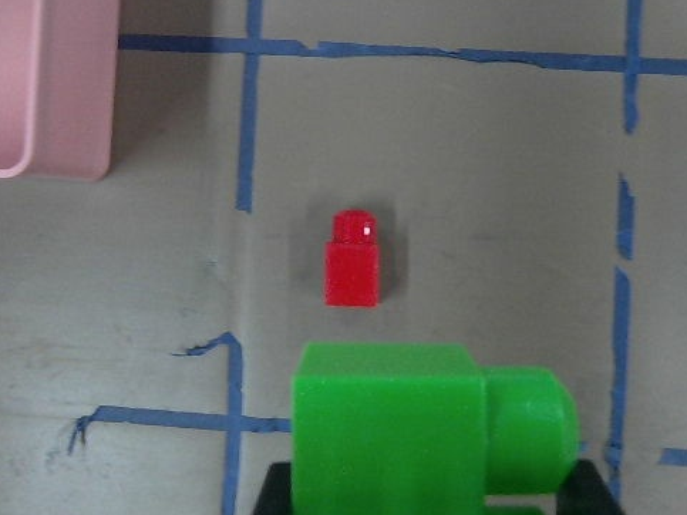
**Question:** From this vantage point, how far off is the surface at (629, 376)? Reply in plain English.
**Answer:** From where the picture was taken, the surface at (629, 376) is about 39.0 cm away.

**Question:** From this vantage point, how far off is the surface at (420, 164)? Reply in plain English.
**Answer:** From where the picture was taken, the surface at (420, 164) is about 40.7 cm away.

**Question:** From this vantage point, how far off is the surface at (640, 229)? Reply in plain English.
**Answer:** From where the picture was taken, the surface at (640, 229) is about 38.9 cm away.

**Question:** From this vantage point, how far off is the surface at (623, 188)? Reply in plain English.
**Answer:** From where the picture was taken, the surface at (623, 188) is about 39.0 cm away.

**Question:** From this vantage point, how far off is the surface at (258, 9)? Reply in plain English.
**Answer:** From where the picture was taken, the surface at (258, 9) is about 42.1 cm away.

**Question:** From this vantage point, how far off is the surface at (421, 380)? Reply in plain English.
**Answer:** From where the picture was taken, the surface at (421, 380) is about 13.0 cm away.

